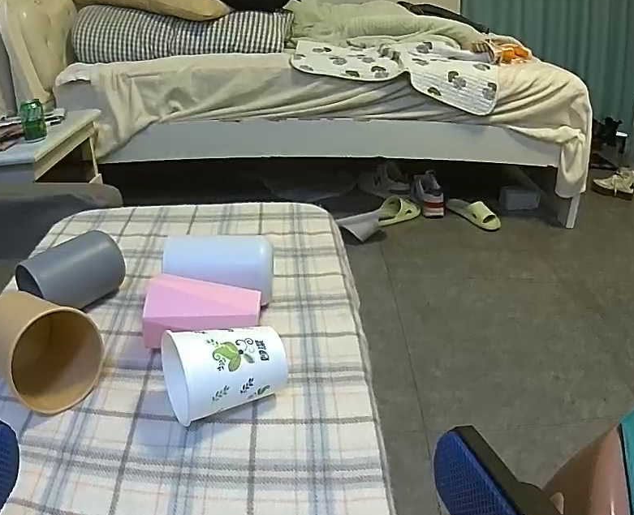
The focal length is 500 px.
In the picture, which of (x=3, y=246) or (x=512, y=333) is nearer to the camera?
(x=3, y=246)

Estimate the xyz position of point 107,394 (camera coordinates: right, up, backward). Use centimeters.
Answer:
(-17.1, -11.4, -37.6)

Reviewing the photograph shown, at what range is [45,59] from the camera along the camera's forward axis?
1.537m

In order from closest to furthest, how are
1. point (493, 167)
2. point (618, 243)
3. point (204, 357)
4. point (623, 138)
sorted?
point (204, 357)
point (618, 243)
point (493, 167)
point (623, 138)

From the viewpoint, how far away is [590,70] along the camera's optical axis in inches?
121.39

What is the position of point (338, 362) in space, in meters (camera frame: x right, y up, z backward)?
(0.019, -0.090, -0.428)

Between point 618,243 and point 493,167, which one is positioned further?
point 493,167

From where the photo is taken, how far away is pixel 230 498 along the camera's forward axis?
30.1 centimetres

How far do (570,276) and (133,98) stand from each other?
1.615m

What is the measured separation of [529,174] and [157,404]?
2176 mm

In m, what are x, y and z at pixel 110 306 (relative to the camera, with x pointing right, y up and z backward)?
(-0.212, -0.051, -0.485)

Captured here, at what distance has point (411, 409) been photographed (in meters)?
1.061

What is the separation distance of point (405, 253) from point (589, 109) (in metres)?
0.924

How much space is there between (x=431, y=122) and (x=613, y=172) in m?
1.559

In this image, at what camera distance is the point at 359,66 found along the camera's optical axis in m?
1.615

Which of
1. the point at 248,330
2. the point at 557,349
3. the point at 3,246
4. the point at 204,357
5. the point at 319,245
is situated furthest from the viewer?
the point at 557,349

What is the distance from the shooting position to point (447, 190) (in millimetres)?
2001

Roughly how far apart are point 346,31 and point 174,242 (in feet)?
6.025

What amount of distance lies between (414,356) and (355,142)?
80.6 centimetres

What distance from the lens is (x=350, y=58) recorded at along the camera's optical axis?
166.2 centimetres

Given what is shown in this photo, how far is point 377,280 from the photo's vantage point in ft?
4.948

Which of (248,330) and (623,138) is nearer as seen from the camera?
(248,330)

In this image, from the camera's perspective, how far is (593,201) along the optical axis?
2188 mm
